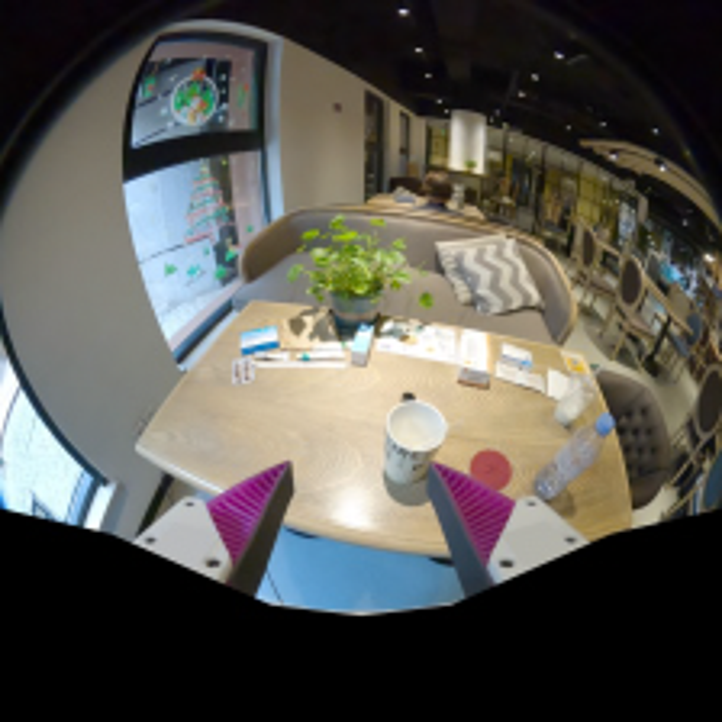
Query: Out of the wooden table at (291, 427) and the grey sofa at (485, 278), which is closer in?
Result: The wooden table.
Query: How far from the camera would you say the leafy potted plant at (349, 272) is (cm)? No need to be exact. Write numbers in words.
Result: Sixty-seven centimetres.
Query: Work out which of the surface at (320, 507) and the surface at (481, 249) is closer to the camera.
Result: The surface at (320, 507).
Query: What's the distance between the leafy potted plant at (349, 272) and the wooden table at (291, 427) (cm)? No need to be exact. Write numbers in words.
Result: Thirty-nine centimetres.
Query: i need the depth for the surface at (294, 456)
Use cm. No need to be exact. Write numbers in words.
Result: Forty-nine centimetres.
